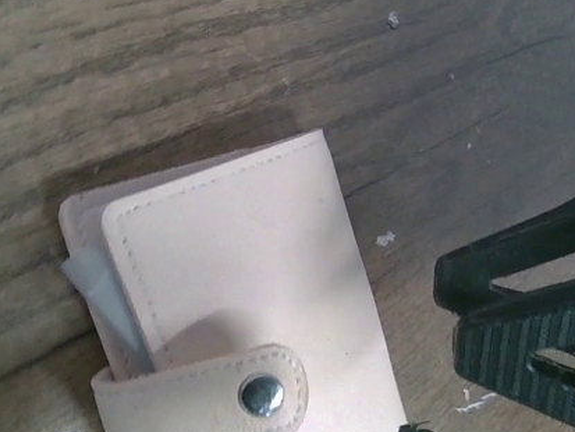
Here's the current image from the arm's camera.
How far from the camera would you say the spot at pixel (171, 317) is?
Approximately 12.1 cm.

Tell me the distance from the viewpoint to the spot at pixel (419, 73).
Approximately 21.0 cm.

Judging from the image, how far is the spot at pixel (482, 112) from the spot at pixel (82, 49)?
Approximately 16.2 cm.

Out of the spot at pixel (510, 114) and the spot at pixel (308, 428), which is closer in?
The spot at pixel (308, 428).

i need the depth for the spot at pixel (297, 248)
Approximately 14.5 cm.

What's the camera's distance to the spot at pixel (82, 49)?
Approximately 13.3 cm.

